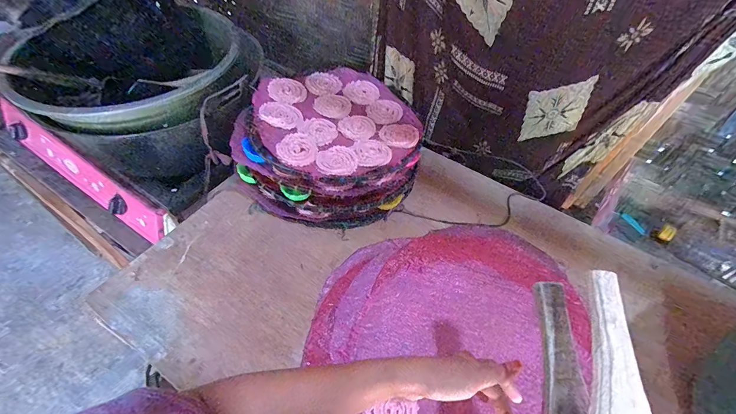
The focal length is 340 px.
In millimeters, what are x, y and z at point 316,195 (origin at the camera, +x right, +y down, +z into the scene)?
(-89, -20, 584)

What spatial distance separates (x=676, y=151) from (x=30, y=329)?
2.119 m

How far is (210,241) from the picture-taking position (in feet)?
1.945

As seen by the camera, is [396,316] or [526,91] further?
[526,91]

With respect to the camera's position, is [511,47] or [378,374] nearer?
[378,374]

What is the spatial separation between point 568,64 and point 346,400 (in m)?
0.603

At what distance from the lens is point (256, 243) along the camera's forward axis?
60.5cm

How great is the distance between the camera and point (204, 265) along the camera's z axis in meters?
0.565

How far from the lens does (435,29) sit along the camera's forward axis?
637mm

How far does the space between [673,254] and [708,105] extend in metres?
0.331

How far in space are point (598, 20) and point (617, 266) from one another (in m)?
0.422

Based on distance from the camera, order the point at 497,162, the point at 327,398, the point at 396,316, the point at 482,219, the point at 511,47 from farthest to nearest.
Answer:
the point at 497,162, the point at 482,219, the point at 511,47, the point at 396,316, the point at 327,398

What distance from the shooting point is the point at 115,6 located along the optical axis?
641 mm

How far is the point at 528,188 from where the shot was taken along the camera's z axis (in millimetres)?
734

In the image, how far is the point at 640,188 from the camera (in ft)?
2.494

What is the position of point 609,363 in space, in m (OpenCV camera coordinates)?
(0.185, 0.120, 0.259)

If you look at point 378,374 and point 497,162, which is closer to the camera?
point 378,374

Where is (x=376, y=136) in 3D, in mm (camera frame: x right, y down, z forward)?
(16, -134, 641)

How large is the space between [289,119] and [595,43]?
1.712 ft

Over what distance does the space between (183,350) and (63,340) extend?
1286 millimetres

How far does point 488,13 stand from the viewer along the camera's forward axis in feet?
1.872

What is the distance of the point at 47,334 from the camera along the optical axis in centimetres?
130.9

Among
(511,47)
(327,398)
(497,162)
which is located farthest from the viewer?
(497,162)
